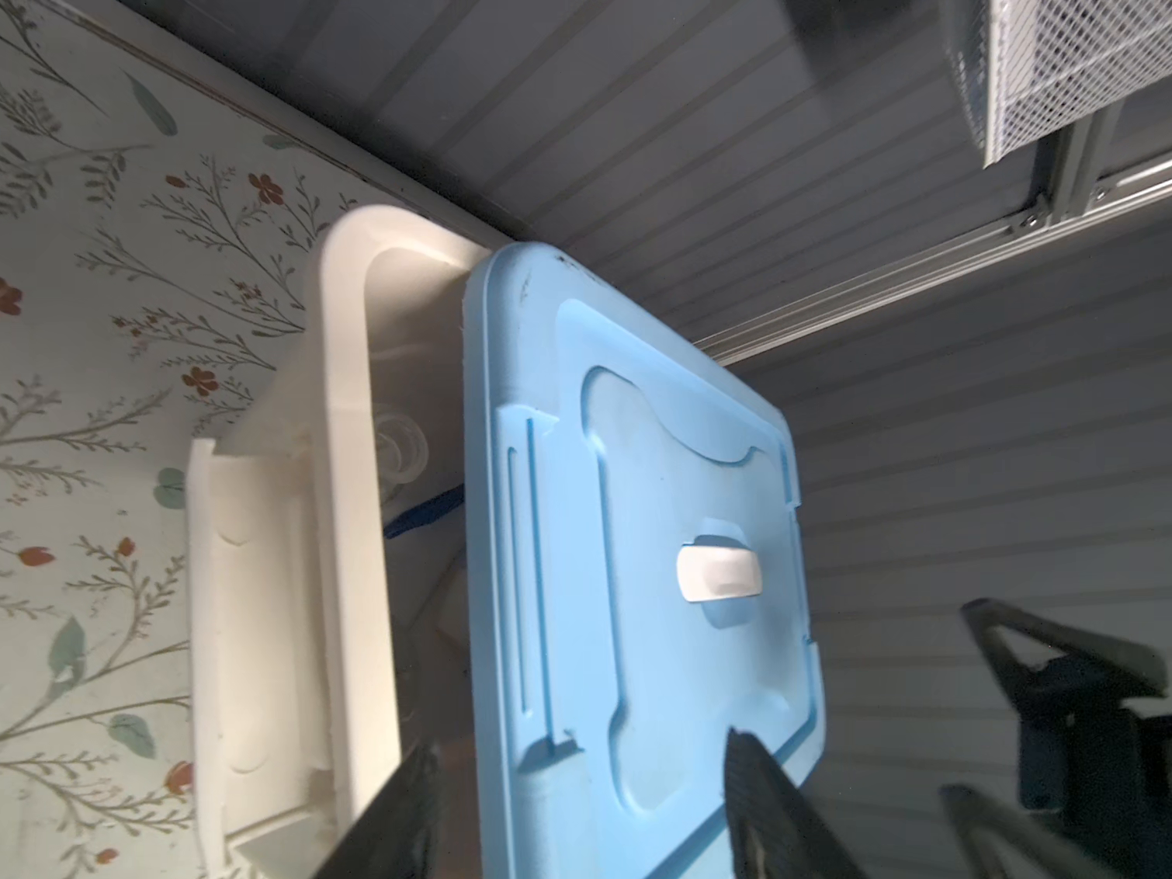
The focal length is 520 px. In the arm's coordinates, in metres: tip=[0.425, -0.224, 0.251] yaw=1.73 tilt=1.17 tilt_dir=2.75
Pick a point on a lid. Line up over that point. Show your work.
Lid: at (632, 490)
Where the gripper would land: (339, 757)
Offset right in the picture ≈ 0.093 m
Offset up in the picture ≈ 0.092 m
Picture right, in the arm's axes = (cos(yaw), sin(yaw)) = (cos(1.73), sin(1.73)) = (-0.159, 0.987)
Picture up, in the arm's axes = (-sin(yaw), cos(yaw)) = (-0.987, -0.159)
Move = offset right × picture right + offset up × picture up = 0.093 × (-0.159, 0.987) + 0.092 × (-0.987, -0.159) = (-0.106, 0.077) m
Target = tip + move = (0.425, -0.224) + (-0.106, 0.077) = (0.319, -0.147) m
Length of the move = √((-0.106)² + 0.077²) = 0.131 m
Lined up already (within 0.02 m)? 0.131 ≥ 0.02, so no
